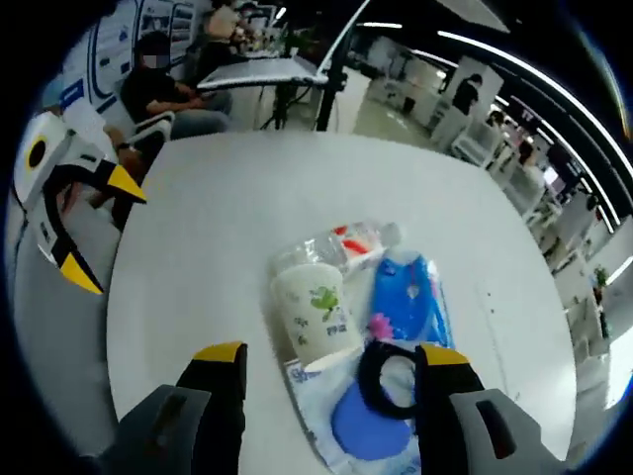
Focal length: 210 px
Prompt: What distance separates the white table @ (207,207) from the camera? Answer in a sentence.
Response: The z-distance from the camera to the white table @ (207,207) is 27.1 centimeters.

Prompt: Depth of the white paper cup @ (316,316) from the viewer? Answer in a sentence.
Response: The camera sees the white paper cup @ (316,316) at a depth of 15.2 centimeters.

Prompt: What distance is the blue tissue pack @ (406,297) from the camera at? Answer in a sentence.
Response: The blue tissue pack @ (406,297) is at a depth of 23.6 centimeters.

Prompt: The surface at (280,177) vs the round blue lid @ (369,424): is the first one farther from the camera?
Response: yes

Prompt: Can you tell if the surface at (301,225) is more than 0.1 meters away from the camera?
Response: yes

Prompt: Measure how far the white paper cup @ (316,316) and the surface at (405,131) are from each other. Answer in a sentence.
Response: The direct distance between the white paper cup @ (316,316) and the surface at (405,131) works out to 338.0 centimeters.

